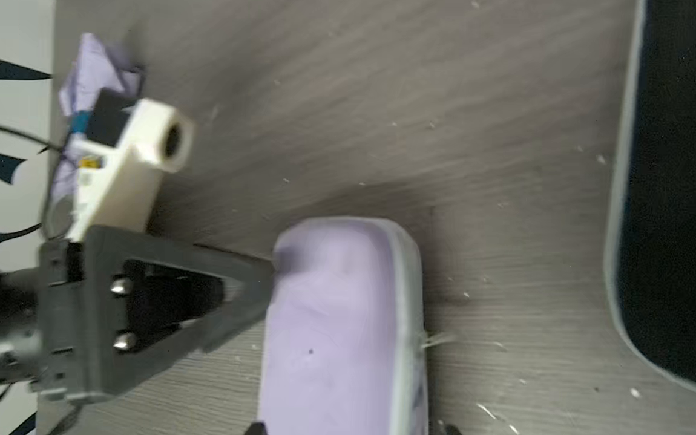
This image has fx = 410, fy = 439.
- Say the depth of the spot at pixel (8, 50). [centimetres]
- Relative to the camera, the spot at pixel (8, 50) sits at a depth of 66.1cm.
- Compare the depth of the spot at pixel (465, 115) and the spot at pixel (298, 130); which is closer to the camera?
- Between the spot at pixel (465, 115) and the spot at pixel (298, 130), the one more in the foreground is the spot at pixel (465, 115).
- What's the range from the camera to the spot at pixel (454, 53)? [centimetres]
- The camera depth at the spot at pixel (454, 53) is 20.7cm.
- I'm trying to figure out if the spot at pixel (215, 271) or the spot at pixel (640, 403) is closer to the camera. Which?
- Of the spot at pixel (215, 271) and the spot at pixel (640, 403), the shallower in depth is the spot at pixel (640, 403).
